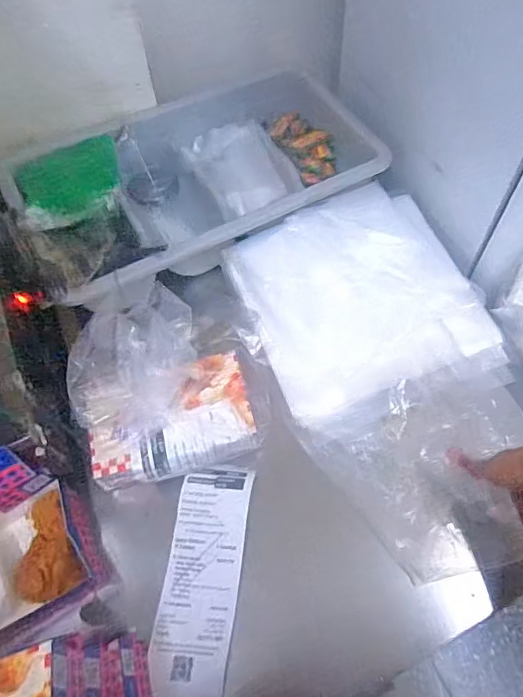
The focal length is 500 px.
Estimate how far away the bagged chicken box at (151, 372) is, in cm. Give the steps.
Edge pixels: (154, 280), (207, 467)
Real size ~ 21.0 cm
Apparent size = sqrt((207 - 154)**2 + (467 - 280)**2) = 194 px
Distance from the camera = focal length * real size / apparent size = 500 * 21.0 / 194 = 54.1 cm
